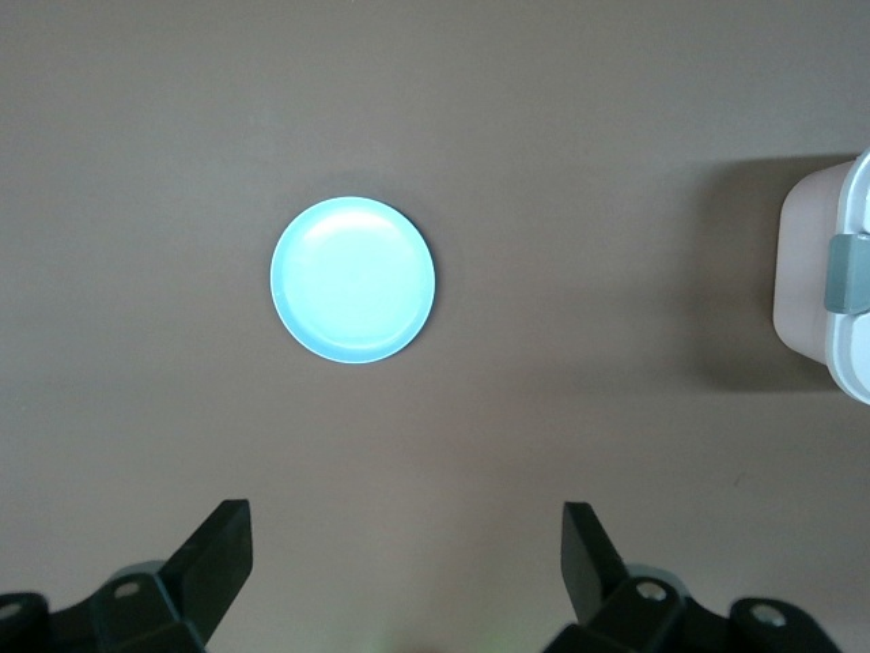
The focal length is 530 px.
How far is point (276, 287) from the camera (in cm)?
59.0
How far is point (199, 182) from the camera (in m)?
0.590
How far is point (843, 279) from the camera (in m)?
0.427
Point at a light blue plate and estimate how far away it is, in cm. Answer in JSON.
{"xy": [351, 264], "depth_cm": 59.3}
